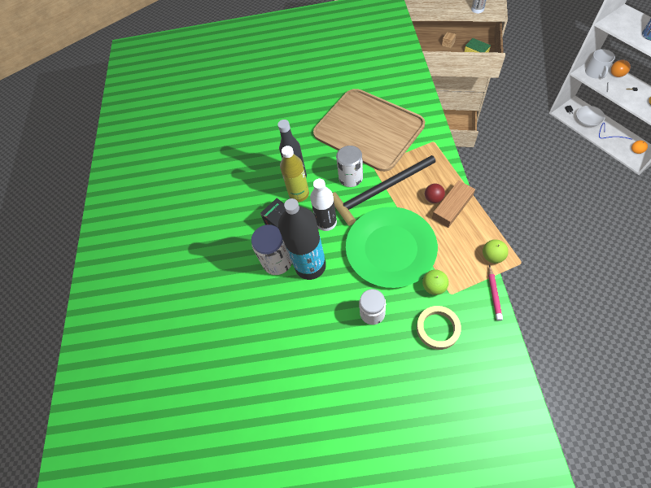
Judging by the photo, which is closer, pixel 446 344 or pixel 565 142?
pixel 446 344

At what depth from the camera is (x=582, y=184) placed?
207.9cm

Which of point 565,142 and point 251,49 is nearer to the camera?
point 251,49

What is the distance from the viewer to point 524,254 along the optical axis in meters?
1.94

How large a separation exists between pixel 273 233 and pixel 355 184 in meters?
0.33

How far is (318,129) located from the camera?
1.42m

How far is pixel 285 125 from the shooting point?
1.13 m

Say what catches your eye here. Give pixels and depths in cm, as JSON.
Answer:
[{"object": "can", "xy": [350, 166], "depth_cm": 120.7}, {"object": "bottle", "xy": [323, 206], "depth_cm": 112.2}, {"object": "plate", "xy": [391, 247], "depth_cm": 118.7}, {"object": "hammer", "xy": [377, 189], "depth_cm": 125.8}]

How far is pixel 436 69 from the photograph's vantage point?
1.78 m

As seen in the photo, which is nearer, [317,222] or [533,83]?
[317,222]

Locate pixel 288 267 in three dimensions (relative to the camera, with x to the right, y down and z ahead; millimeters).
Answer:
(-102, 64, 1179)

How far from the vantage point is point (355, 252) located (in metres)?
1.18

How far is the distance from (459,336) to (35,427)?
1805mm

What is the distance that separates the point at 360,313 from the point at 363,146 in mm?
555

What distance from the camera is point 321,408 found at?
101.6 cm

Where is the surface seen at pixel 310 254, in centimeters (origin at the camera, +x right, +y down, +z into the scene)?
(-3.7, 2.7, 104.7)

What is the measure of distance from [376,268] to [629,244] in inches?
56.36

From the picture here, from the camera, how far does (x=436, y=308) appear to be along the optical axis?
1075mm
